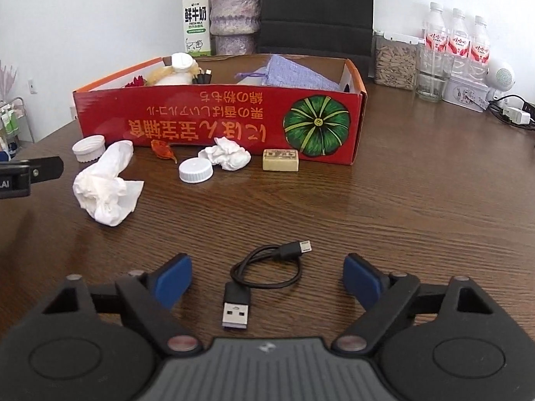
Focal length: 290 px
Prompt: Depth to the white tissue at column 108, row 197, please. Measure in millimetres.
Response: 192

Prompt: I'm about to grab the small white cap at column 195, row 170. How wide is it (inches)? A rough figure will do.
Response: 1

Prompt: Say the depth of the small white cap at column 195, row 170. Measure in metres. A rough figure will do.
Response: 0.24

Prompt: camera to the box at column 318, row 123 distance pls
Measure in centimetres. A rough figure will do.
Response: 25

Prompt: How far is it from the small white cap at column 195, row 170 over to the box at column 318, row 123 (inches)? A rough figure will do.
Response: 4

